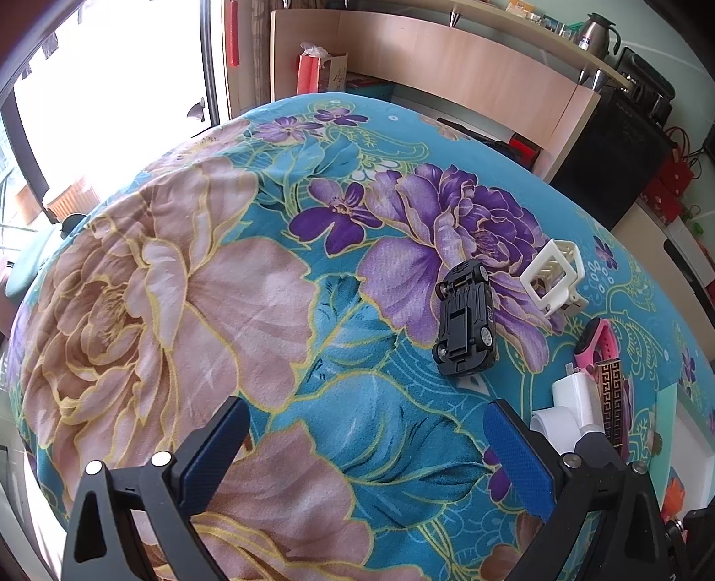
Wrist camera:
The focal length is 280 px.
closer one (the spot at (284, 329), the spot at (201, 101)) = The spot at (284, 329)
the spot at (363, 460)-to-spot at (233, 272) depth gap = 0.05 meters
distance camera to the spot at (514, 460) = 0.07 meters
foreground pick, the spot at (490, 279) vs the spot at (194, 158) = The spot at (490, 279)
